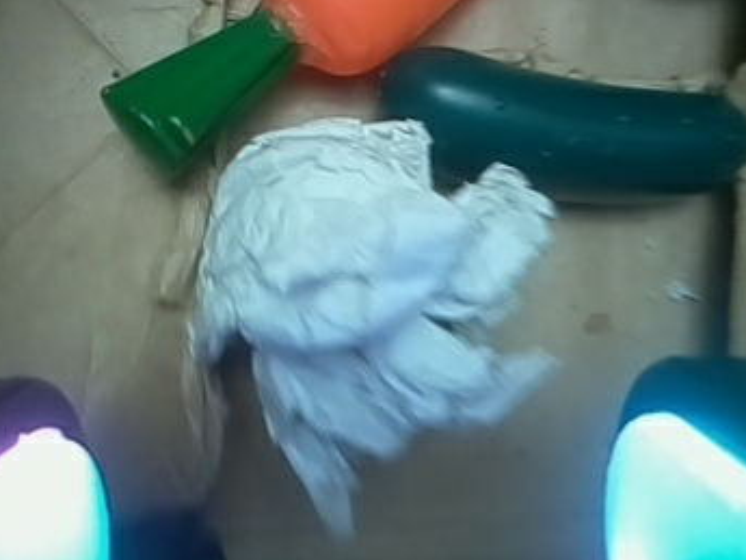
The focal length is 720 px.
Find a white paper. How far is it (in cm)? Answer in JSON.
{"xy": [362, 284], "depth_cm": 8.1}
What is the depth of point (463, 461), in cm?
13.6
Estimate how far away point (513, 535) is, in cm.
13.6
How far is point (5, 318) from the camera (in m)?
0.123
